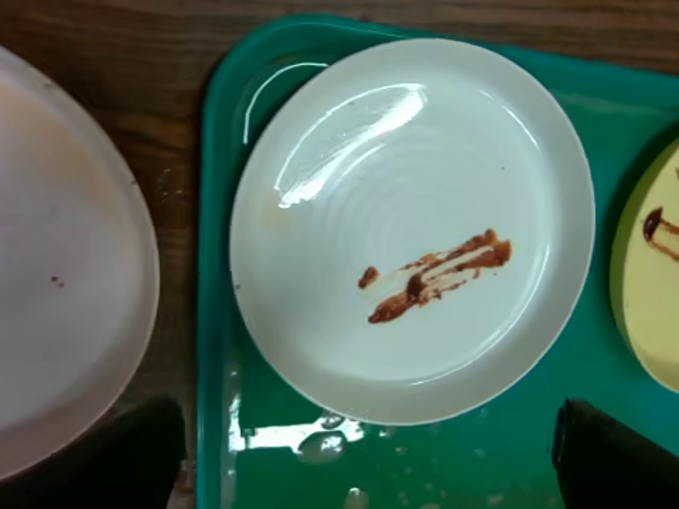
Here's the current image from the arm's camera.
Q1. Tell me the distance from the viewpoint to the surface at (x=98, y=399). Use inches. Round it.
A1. 8in

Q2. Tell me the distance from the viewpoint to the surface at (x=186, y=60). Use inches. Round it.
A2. 8in

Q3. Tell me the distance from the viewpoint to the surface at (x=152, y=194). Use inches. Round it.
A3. 8in

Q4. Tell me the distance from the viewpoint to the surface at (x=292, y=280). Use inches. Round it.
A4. 9in

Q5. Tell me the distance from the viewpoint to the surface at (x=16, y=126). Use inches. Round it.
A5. 8in

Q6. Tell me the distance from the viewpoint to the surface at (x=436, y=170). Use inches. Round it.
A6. 9in

